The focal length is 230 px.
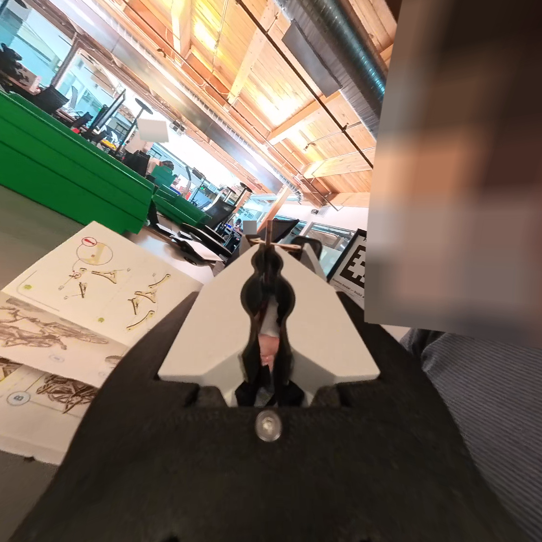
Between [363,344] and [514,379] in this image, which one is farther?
[514,379]

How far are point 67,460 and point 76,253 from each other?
0.628 feet

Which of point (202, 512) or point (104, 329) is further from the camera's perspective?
point (104, 329)

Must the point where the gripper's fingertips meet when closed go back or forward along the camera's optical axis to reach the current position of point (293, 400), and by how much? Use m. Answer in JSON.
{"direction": "forward", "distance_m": 0.053}

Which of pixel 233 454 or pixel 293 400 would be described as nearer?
pixel 233 454

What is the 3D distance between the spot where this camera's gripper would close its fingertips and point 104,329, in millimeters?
143

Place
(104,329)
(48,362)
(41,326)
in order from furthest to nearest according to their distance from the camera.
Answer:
(104,329)
(41,326)
(48,362)

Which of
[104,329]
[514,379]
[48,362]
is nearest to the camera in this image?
[48,362]

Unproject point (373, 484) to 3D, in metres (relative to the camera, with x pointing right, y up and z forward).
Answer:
(0.019, -0.040, 0.042)

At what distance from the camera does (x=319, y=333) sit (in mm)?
77

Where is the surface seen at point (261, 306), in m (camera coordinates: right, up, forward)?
(-0.008, -0.032, 0.201)

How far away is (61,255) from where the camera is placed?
18.1cm

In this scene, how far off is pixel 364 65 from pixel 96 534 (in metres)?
2.888

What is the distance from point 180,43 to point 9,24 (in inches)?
115.51

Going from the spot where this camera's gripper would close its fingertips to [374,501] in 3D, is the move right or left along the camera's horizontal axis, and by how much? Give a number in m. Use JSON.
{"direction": "right", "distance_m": 0.018}

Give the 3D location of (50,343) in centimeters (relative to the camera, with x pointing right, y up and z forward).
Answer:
(-13.3, -4.4, 13.7)

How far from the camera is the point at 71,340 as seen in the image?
15.1 centimetres

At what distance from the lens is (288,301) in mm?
98

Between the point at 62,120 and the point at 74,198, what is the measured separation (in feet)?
16.899

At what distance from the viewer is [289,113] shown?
188.91 inches

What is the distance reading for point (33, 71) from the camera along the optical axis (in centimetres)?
424.2

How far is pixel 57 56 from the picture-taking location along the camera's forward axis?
4.431 meters

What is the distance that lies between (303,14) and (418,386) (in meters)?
2.839

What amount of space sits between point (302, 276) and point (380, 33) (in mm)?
3711

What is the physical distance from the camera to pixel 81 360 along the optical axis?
14.1 cm

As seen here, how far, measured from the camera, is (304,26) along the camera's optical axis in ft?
6.447

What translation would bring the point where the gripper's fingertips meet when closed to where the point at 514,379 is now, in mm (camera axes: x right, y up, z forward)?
(213, -110, 47)
